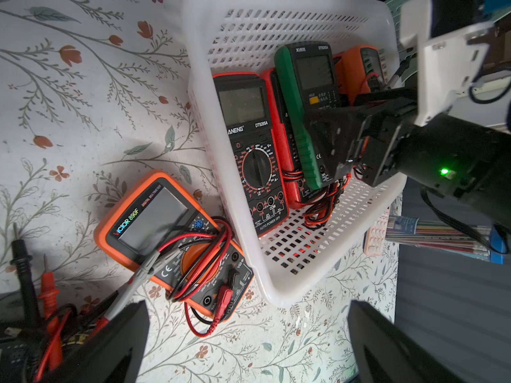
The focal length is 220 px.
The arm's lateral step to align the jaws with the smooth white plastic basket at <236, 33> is 8 millimeters to the left.
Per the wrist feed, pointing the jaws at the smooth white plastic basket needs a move up.
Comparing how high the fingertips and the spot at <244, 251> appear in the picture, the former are lower.
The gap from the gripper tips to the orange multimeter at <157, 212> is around 131 millimeters.
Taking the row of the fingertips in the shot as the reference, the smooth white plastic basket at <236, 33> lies above it.
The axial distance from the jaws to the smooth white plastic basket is 178 millimeters.
